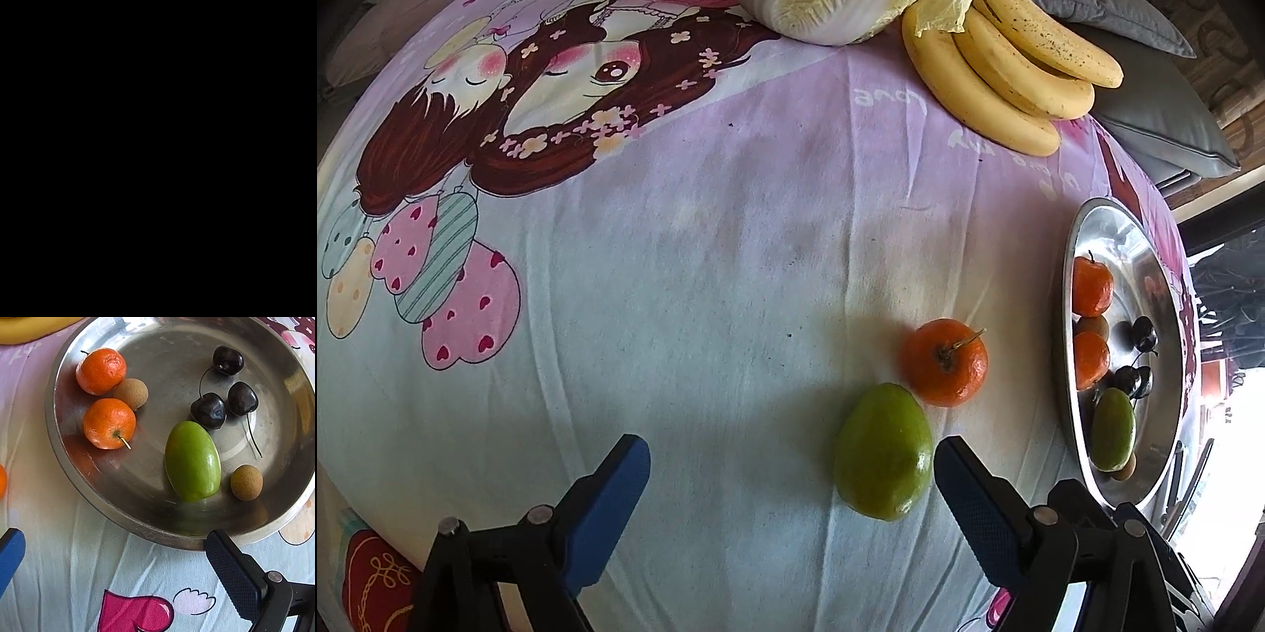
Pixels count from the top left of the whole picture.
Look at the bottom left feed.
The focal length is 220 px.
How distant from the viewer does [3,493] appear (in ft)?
0.457

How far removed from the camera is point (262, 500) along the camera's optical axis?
15.2cm

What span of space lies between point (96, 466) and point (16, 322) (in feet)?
0.673

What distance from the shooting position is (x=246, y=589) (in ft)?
0.239

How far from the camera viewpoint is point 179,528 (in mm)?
131

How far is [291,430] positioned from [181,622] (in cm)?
18.1

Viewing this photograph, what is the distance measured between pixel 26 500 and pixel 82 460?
0.060m

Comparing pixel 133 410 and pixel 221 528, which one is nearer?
pixel 221 528

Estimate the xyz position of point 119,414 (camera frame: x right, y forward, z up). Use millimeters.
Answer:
(-24, 138, 39)

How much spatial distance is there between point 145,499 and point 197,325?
18.8 centimetres

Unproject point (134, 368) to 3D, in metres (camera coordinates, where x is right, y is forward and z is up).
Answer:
(-0.018, 0.182, 0.096)

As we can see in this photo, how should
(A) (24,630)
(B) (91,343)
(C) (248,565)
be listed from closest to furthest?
(C) (248,565), (A) (24,630), (B) (91,343)

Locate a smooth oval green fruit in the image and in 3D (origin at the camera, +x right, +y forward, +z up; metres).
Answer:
(193, 461), at (0.022, 0.132, 0.008)

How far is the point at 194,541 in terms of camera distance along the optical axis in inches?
4.78

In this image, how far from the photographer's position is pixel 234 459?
0.551 feet

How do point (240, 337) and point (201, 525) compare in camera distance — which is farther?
point (240, 337)

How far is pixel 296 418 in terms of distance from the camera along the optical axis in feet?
0.556

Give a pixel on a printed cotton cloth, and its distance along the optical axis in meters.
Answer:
(110, 570), 0.137 meters

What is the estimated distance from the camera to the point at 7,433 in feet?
0.528

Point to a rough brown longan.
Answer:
[131,393]
